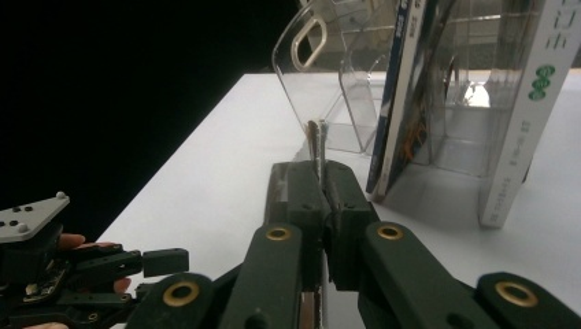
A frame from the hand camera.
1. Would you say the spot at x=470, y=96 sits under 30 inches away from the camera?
yes
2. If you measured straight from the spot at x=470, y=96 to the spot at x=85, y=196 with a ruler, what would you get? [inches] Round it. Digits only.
52
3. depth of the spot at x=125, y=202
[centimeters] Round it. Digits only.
129
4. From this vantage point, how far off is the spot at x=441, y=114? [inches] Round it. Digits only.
13
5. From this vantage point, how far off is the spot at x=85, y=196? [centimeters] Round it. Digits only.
116
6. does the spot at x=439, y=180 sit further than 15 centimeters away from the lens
yes
